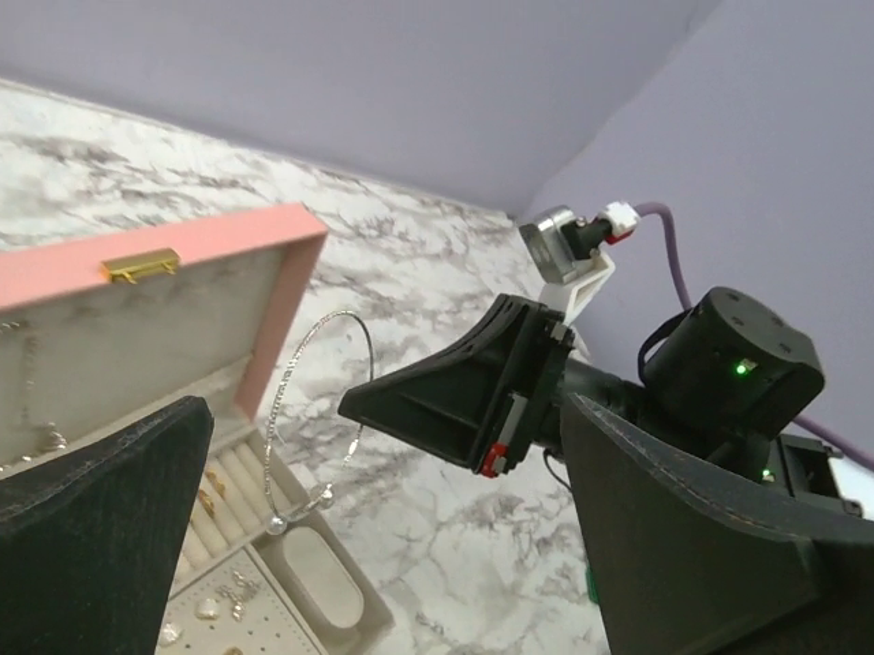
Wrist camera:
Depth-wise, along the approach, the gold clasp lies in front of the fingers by 0.093 meters.
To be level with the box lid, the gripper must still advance 0.068 meters.
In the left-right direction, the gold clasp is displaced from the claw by 0.104 meters left.
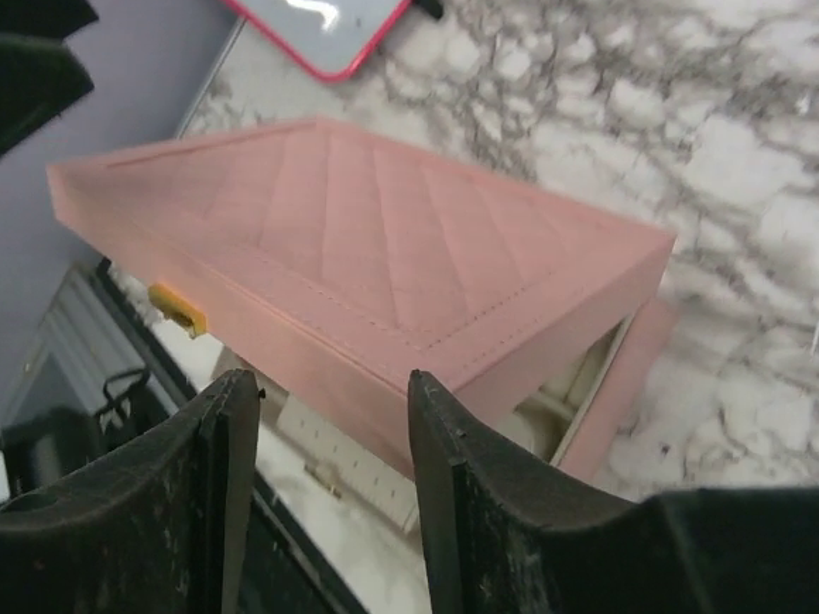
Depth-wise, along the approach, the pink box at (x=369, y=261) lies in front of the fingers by 0.073 meters.
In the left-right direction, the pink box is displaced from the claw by 0.011 meters right.
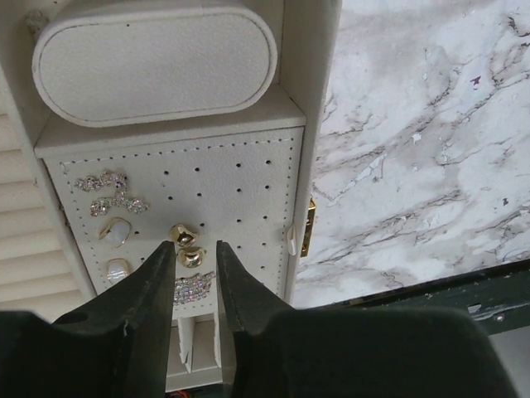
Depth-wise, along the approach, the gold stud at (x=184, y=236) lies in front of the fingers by 0.008 meters.
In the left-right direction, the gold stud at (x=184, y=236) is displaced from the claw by 0.005 meters left.
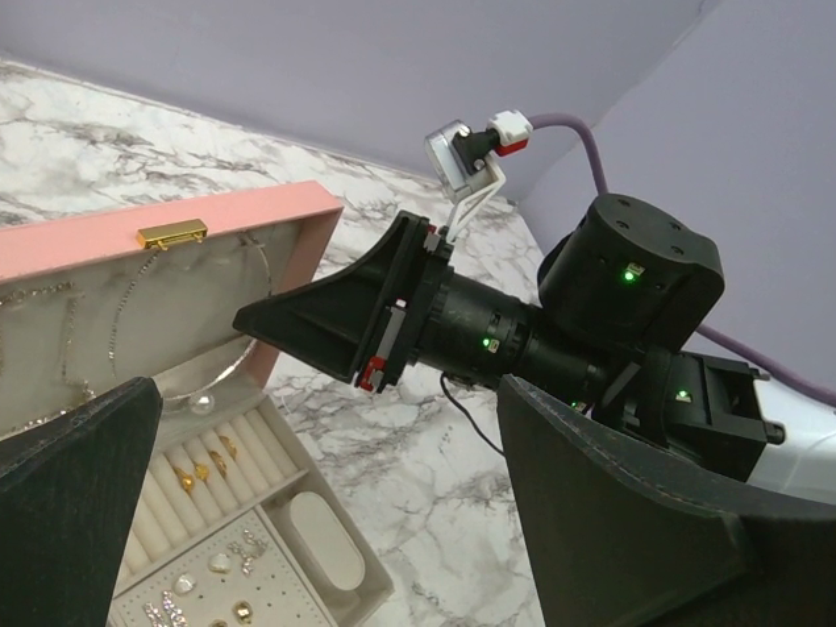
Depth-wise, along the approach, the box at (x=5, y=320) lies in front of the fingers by 0.072 meters.
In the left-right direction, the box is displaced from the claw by 0.139 meters left.
